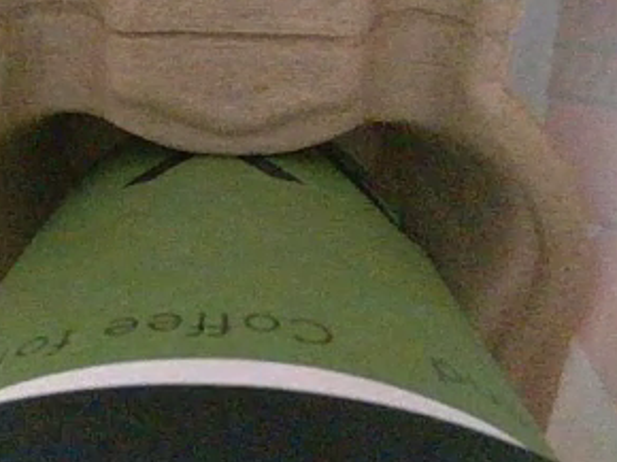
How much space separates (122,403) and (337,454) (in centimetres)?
1.5

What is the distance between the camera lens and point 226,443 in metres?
0.054

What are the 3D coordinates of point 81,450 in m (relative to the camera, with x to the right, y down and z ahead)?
(-0.015, 0.014, 0.053)

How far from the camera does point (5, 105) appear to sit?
0.363 feet

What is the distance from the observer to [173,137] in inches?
4.60

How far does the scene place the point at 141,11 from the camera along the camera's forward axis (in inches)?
4.20

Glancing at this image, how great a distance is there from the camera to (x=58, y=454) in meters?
0.052

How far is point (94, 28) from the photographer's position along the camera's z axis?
0.358 ft

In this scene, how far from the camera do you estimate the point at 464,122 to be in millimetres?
121

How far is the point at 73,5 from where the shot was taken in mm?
107

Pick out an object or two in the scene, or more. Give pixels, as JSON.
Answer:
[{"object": "takeout coffee", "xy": [205, 299]}]

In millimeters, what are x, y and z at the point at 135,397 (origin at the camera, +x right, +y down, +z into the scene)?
(-12, 11, 57)
